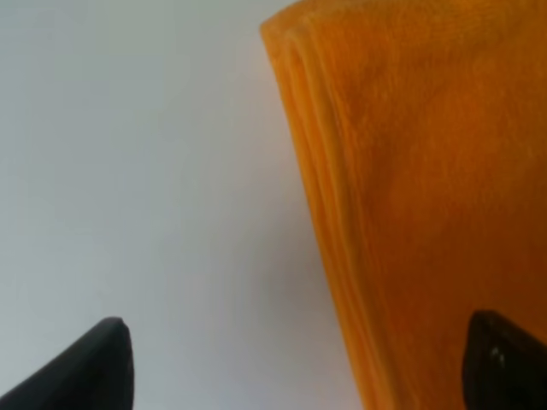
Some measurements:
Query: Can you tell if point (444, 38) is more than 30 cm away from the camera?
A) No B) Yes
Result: A
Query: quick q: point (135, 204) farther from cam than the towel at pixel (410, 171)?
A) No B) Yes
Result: B
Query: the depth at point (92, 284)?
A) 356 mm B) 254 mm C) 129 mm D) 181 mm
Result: D
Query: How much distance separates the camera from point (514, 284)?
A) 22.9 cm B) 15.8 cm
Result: B
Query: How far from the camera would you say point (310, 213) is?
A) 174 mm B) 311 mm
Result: A
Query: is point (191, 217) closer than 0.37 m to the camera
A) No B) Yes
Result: B
